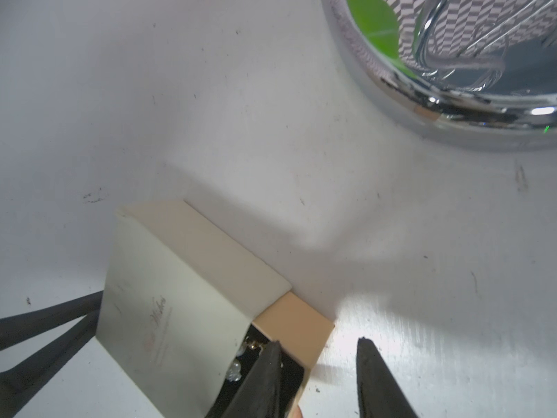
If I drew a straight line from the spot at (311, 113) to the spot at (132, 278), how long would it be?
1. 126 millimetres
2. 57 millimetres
1.
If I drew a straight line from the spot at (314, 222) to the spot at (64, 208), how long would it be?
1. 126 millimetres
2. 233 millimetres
2.
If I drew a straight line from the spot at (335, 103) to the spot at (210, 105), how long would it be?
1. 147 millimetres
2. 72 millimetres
2.
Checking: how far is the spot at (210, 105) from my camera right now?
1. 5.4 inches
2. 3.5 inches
1.
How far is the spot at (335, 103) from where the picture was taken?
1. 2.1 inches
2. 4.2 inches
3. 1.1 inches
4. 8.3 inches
2.
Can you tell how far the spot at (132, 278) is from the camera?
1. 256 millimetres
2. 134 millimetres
2.
